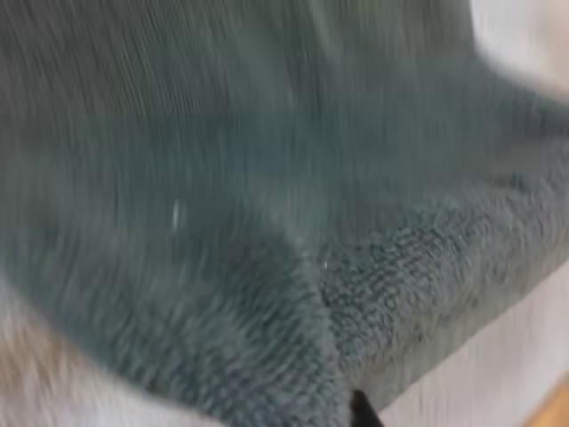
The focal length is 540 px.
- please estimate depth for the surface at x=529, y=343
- 14.1 inches
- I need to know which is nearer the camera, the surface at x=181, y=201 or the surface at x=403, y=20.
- the surface at x=181, y=201
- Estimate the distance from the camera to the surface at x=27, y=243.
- 3.9 inches
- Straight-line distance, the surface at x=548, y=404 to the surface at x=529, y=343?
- 2.0 inches
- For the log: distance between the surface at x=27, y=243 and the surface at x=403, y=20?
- 5.5 inches
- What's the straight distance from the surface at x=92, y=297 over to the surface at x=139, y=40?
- 2.2 inches
